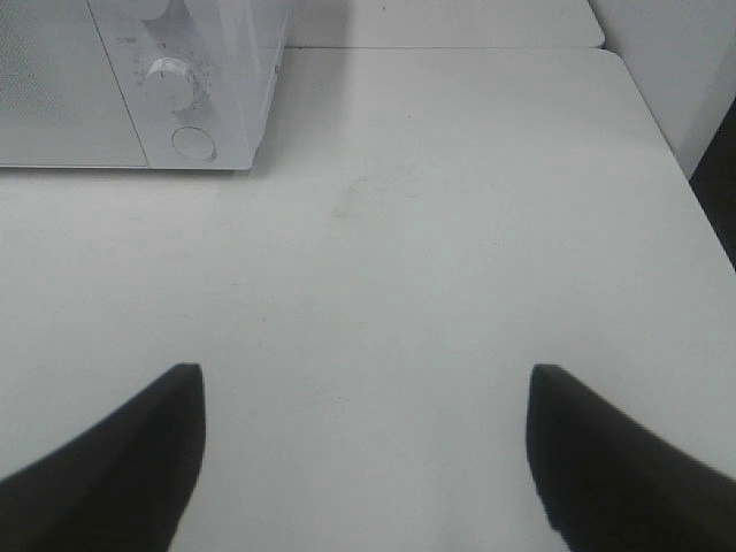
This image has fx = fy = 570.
**Question:** Sideways, where's the round button at (192,143) compared to the fingertips? Answer in centimetres.
**Answer:** The side-to-side move that centers the gripper on the round button at (192,143) is 14.3 cm to the left.

**Question:** After going 100 cm forward, am I still short of the round button at (192,143)? Yes or no?
**Answer:** No.

